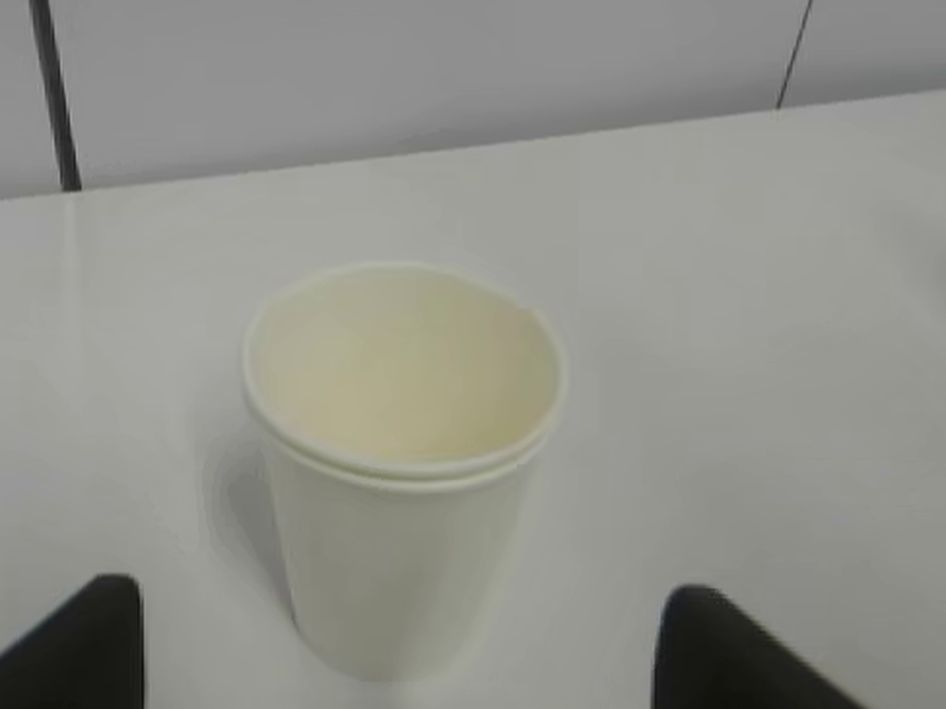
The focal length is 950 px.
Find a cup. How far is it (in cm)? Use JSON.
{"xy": [406, 387], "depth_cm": 25.9}
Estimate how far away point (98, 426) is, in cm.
31.3
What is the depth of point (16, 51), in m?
0.399
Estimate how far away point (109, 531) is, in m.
0.278
